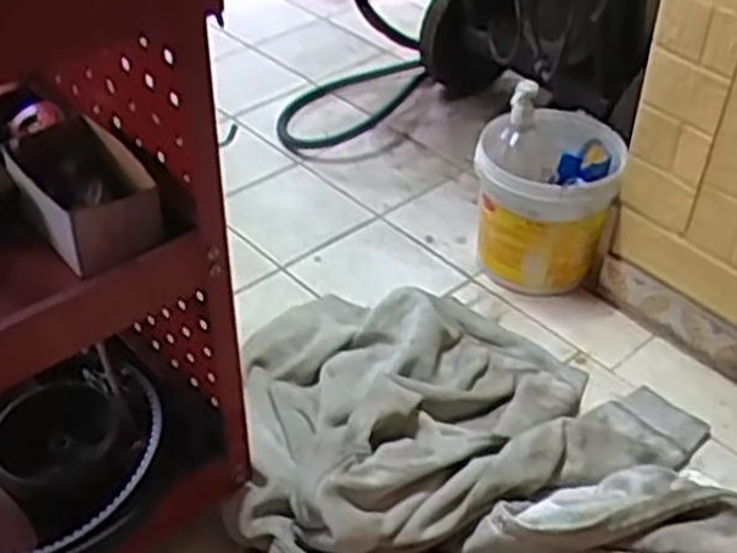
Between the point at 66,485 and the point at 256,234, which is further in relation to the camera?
the point at 256,234

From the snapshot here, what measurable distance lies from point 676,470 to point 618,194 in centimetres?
34.6

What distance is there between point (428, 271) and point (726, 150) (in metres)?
0.43

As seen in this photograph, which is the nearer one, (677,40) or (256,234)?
(677,40)

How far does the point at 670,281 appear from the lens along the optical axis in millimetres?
1201

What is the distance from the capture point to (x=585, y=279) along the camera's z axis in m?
1.30

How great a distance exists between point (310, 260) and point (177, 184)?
0.52 metres

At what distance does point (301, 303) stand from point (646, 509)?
0.50m

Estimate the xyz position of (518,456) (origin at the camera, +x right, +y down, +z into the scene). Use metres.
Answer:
(0.158, 0.190, 1.021)

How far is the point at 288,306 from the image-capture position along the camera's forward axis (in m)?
1.26

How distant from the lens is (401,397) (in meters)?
1.02

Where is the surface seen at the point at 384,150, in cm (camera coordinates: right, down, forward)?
(2.4, -19.3, 146.7)

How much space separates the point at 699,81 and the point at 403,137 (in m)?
0.55

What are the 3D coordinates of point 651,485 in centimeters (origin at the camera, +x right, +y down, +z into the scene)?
(29.6, 21.9, 101.4)

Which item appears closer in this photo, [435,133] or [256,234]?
[256,234]

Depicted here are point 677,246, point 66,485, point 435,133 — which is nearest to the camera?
point 66,485

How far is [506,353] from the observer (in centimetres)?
119.8

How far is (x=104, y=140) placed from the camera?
83.3 centimetres

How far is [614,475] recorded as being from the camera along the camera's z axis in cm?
104.0

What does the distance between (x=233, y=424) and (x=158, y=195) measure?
261mm

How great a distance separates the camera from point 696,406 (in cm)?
116.4

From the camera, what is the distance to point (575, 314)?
1.27 meters

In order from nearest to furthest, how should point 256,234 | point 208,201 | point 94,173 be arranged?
point 208,201 → point 94,173 → point 256,234
